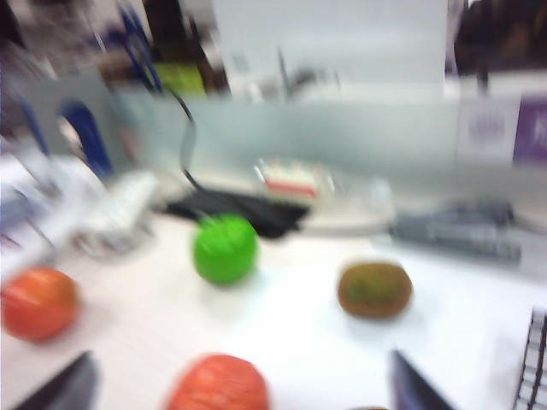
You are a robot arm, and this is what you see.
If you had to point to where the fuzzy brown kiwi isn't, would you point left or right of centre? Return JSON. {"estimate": "left"}
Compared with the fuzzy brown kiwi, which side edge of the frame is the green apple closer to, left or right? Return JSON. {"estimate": "left"}
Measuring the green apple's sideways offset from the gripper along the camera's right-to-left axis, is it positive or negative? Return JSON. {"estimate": "positive"}
